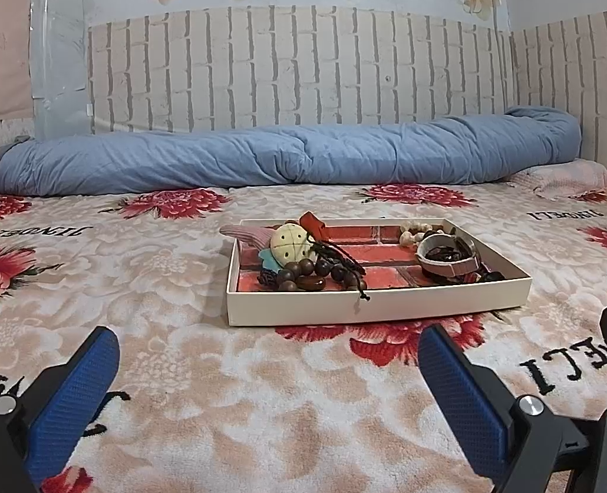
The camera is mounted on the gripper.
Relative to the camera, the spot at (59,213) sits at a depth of 0.711 metres.
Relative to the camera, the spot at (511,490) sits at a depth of 0.044 metres.
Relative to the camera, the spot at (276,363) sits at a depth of 0.284 metres.
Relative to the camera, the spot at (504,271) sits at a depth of 0.408 metres.
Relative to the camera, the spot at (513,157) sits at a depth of 0.970 metres.
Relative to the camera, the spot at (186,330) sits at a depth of 0.321 metres.
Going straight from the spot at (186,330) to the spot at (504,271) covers 0.374 metres.
